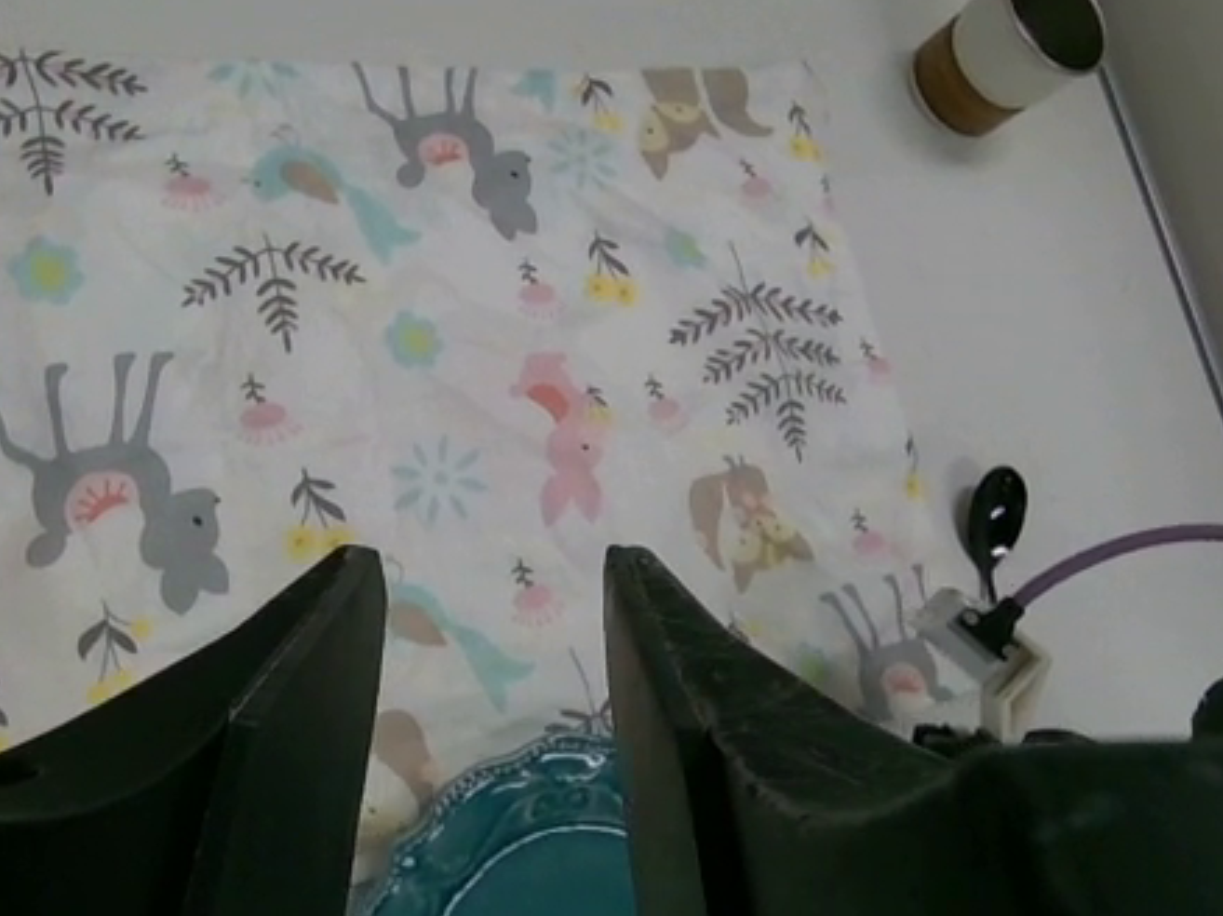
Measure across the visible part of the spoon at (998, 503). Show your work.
Actual size ≈ 5.5 cm
Endpoints: (975, 566), (1012, 469)
Apparent size = √((1012 − 975)² + (566 − 469)²) = 104 px
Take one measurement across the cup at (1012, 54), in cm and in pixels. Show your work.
Actual size ≈ 6.8 cm
Endpoints: (966, 4), (1048, 92)
Apparent size = √((1048 − 966)² + (92 − 4)²) = 120 px
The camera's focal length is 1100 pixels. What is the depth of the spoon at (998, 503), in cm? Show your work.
Depth = focal length × actual size / apparent size = 1100 × 5.5 / 104 = 58.2 cm
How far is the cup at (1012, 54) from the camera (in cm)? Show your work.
Depth = focal length × actual size / apparent size = 1100 × 6.8 / 120 = 62.3 cm
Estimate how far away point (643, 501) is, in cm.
50.1
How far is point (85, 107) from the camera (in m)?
0.442
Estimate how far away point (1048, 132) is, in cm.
70.6
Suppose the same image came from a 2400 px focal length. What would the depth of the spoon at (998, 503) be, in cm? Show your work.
Depth = focal length × actual size / apparent size = 2400 × 5.5 / 104 = 126.9 cm
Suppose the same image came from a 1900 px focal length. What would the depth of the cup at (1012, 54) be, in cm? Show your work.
Depth = focal length × actual size / apparent size = 1900 × 6.8 / 120 = 107.7 cm
